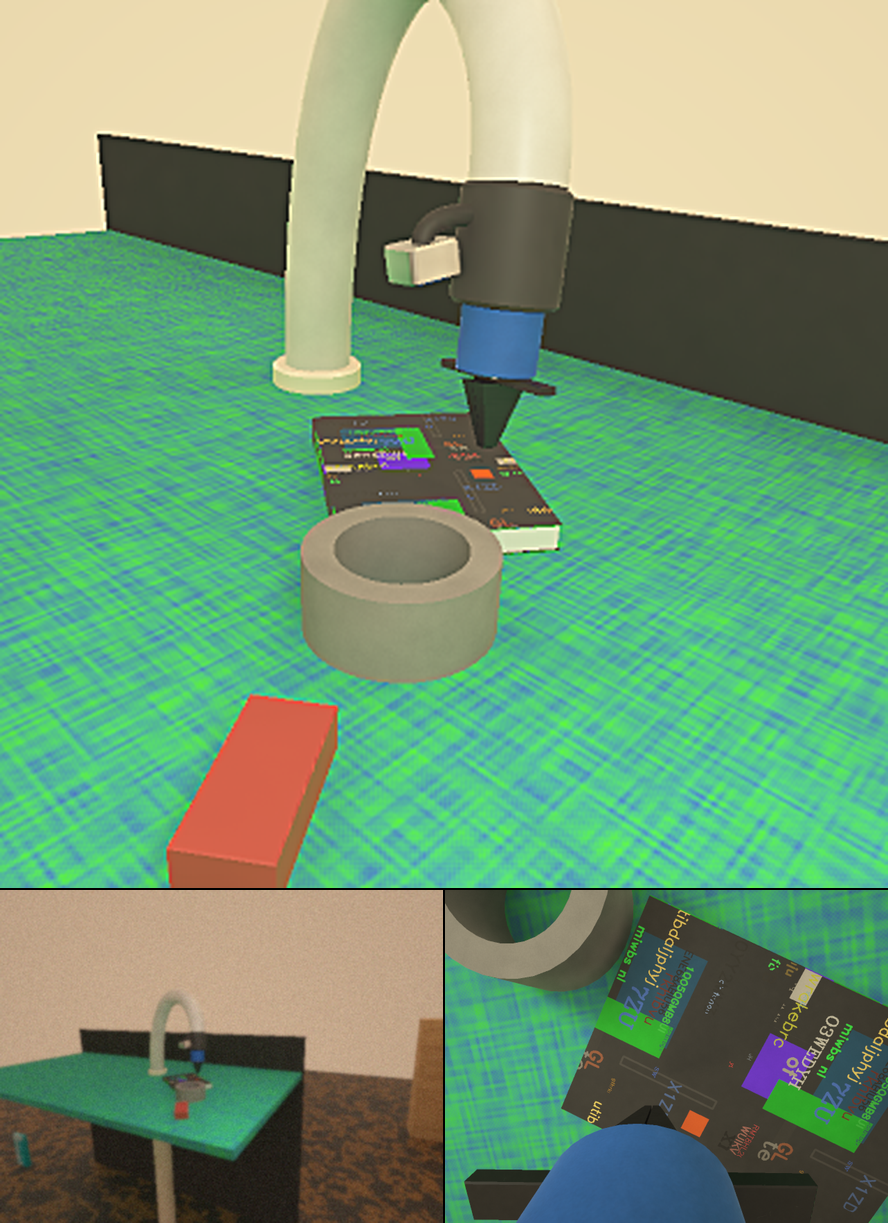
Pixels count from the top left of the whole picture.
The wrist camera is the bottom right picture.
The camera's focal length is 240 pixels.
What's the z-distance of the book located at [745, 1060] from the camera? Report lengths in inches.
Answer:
Depth: 5.8 in.
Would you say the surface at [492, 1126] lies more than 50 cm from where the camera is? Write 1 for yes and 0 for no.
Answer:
0
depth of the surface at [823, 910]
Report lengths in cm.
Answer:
Around 15.1 cm.
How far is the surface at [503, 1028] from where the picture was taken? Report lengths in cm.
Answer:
About 18.1 cm from the camera.
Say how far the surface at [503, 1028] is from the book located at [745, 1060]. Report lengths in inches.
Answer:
Around 7.0 in, point to point.
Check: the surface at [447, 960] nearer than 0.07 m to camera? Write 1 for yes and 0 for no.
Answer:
0
